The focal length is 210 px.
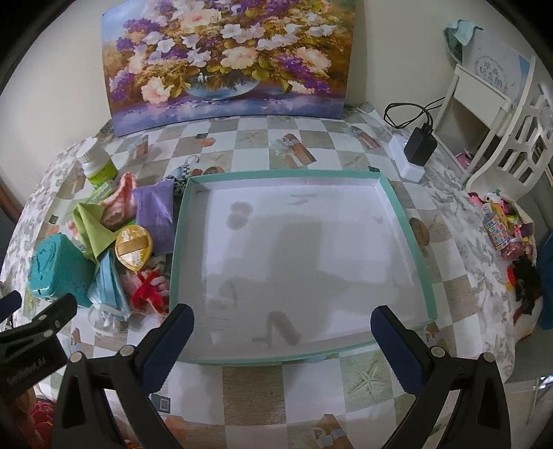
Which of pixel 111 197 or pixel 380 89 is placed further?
pixel 380 89

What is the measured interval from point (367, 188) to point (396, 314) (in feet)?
0.653

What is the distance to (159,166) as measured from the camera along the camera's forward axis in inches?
12.95

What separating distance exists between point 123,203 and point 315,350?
1.094 ft

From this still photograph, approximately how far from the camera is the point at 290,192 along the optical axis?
300 millimetres

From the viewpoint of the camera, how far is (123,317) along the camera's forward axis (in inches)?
7.00

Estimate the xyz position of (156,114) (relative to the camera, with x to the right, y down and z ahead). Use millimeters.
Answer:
(-300, -314, 381)

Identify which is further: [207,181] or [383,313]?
[207,181]

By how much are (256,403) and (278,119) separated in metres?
0.502

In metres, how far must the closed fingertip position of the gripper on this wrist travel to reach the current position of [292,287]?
0.106

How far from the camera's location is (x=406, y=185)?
0.342 m

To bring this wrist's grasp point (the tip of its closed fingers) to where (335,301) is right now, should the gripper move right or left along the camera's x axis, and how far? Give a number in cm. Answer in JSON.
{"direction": "right", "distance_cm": 6.1}

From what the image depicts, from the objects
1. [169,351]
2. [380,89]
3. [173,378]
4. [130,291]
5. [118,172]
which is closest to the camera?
[169,351]

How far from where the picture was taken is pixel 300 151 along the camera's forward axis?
0.353 metres

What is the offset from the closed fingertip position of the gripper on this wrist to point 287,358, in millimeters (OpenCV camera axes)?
(6, 74, 53)

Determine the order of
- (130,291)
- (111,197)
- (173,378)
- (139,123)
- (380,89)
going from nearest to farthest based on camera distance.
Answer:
(173,378), (130,291), (111,197), (139,123), (380,89)

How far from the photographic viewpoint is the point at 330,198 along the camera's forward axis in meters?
0.300

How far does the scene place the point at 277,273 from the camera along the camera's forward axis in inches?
9.47

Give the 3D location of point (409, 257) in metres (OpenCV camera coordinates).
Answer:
(0.177, 0.019, 0.254)

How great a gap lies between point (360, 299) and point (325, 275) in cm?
5.0

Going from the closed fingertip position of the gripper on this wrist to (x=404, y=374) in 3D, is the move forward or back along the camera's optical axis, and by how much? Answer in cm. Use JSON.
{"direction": "back", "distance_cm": 6.4}

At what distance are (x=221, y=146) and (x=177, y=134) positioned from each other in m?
0.132

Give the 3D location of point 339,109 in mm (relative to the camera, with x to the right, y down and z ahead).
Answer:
(141, -319, 419)

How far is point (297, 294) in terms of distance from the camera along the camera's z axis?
23.0cm

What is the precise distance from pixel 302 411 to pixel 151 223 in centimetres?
27.1

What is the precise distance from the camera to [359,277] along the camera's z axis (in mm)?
243

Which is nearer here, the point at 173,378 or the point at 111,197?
the point at 173,378
